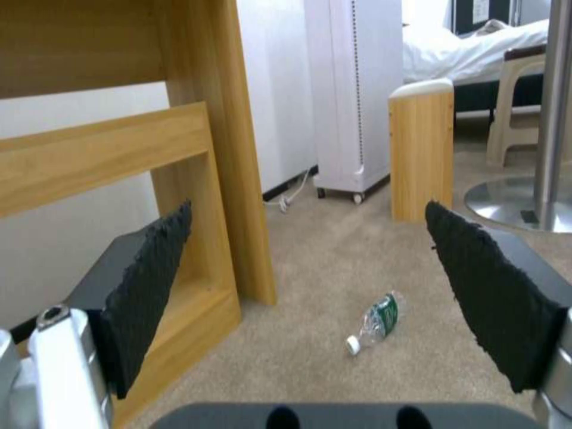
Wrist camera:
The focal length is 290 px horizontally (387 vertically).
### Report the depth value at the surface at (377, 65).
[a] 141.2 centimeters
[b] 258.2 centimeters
a

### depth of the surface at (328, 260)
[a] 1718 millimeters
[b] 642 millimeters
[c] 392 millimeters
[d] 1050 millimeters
d

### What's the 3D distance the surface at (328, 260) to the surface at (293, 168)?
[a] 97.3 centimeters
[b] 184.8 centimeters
a

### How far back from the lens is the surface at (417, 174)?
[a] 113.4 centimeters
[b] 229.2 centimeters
a

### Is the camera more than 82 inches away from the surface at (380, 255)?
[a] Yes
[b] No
b

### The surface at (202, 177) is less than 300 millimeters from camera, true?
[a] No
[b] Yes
a

